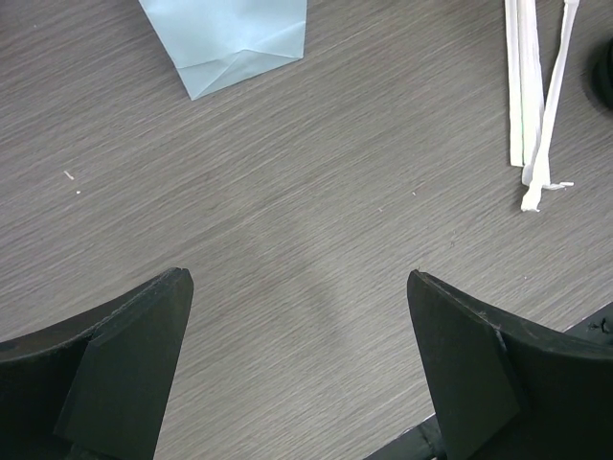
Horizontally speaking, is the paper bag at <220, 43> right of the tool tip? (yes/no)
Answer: no
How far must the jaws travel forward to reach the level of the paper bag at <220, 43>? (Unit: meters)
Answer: 0.206 m
